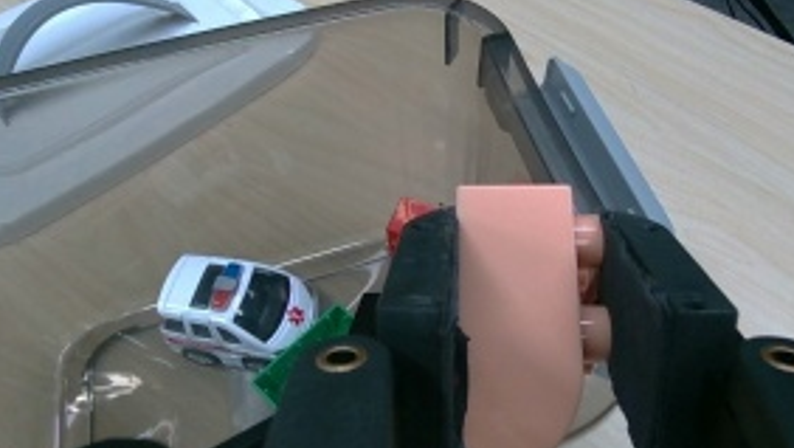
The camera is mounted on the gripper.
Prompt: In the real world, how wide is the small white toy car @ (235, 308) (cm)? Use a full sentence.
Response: The real-world width of the small white toy car @ (235, 308) is close to 6.2 cm.

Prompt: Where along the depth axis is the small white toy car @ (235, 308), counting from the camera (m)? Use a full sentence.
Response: The distance from the camera to the small white toy car @ (235, 308) is 0.250 m.

